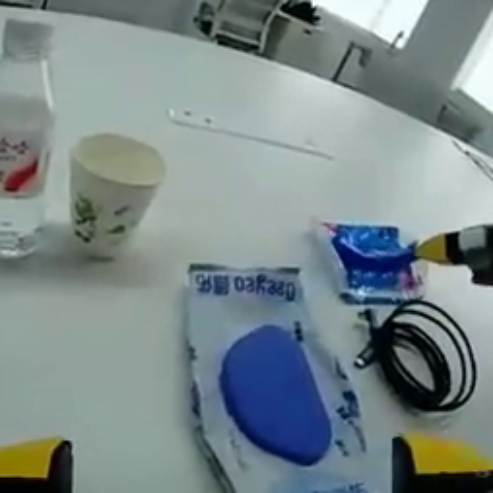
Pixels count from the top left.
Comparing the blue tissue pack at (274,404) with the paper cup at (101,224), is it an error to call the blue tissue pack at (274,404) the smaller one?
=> yes
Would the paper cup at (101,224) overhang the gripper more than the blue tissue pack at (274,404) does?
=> no
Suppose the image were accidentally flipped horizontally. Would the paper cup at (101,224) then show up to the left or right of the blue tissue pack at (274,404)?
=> right
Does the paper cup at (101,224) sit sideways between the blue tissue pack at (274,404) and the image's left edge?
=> yes
